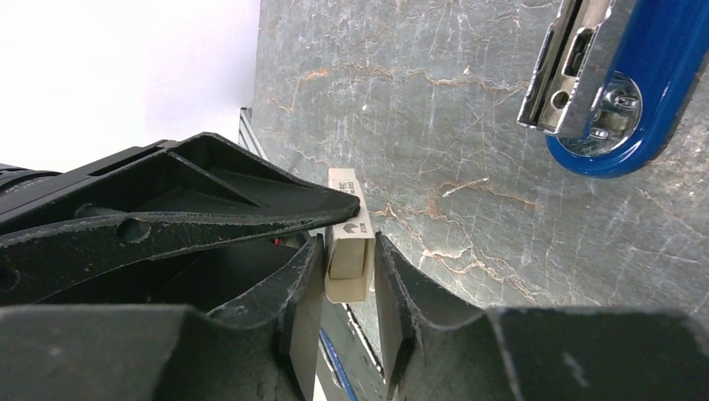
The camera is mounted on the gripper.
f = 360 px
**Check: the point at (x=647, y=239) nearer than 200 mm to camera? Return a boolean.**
true

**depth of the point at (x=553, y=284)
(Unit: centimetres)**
Estimated at 14.6 cm.

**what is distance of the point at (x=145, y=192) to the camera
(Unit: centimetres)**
Depth: 14.0 cm.

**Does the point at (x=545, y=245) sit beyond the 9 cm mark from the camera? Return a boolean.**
true

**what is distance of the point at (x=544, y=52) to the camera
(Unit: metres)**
About 0.108 m from the camera.

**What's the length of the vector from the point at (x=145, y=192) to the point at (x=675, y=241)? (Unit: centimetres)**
Looks like 18.3 cm.

